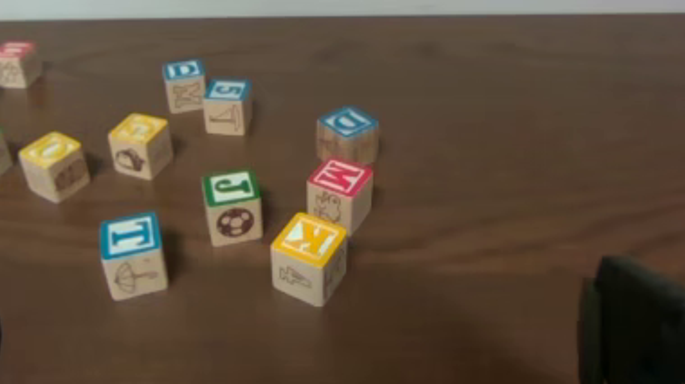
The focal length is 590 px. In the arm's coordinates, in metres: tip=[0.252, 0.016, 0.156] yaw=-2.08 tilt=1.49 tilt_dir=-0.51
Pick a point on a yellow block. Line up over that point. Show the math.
Yellow block: at (310, 238)
Where the gripper would land: below the image
Gap right in the image ≈ 0.010 m
Gap up in the image ≈ 0.163 m
Image right, in the arm's axes = (cos(yaw), sin(yaw)) = (cos(-2.08), sin(-2.08)) = (-0.487, -0.873)
Image up, in the arm's axes = (-sin(yaw), cos(yaw)) = (0.873, -0.487)
Move = gap right · image right + gap up · image up = 0.010 · (-0.487, -0.873) + 0.163 · (0.873, -0.487) = (0.137, -0.088) m
Target = tip + move = (0.252, 0.016) + (0.137, -0.088) = (0.389, -0.072) m
Distance to move = √(0.137² + (-0.088)²) = 0.163 m
Already lined up (within 0.02 m)? 0.163 ≥ 0.02, so no
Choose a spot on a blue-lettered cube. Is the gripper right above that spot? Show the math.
Blue-lettered cube: at (347, 127)
Where the gripper would land: below the image
Gap right in the image ≈ 0.038 m
Gap up in the image ≈ 0.265 m
Image right, in the arm's axes = (cos(yaw), sin(yaw)) = (cos(-2.08), sin(-2.08)) = (-0.487, -0.873)
Image up, in the arm's axes = (-sin(yaw), cos(yaw)) = (0.873, -0.487)
Move = gap right · image right + gap up · image up = 0.038 · (-0.487, -0.873) + 0.265 · (0.873, -0.487) = (0.213, -0.162) m
Target = tip + move = (0.252, 0.016) + (0.213, -0.162) = (0.465, -0.146) m
Distance to move = √(0.213² + (-0.162)²) = 0.268 m
Lined up (within 0.02 m)? 0.268 ≥ 0.02, so no
